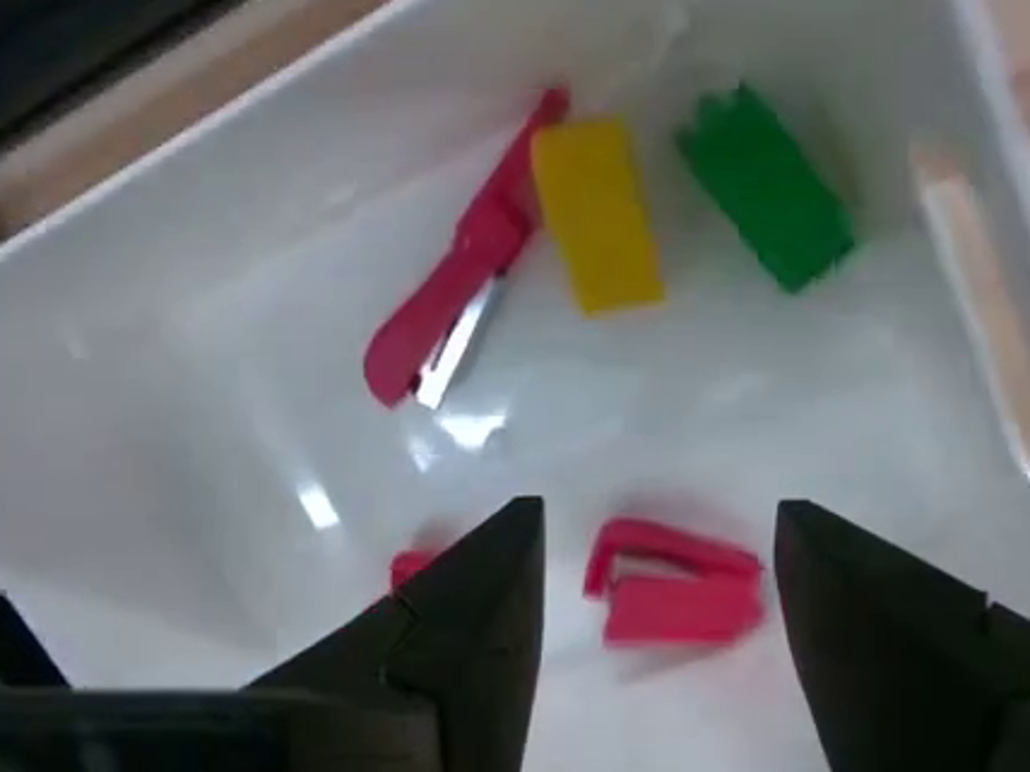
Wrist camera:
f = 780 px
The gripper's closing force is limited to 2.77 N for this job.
Would you mind estimating how wide the object seen at 672,583 is? Use mm.
Answer: 29 millimetres
How far from the longer red stapler seen at 456,287 is the object seen at 672,583? Use mm.
Answer: 83 millimetres
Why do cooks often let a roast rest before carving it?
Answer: Resting helps the meat hold on to its juices when it is cut.
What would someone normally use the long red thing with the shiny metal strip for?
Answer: It is normally used to fasten sheets of paper together with staples.
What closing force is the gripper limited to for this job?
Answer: The gripper's closing force is limited to 2.77 N.
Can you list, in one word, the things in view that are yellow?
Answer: Block
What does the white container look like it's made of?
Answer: It seems to be made of smooth, shiny plastic.
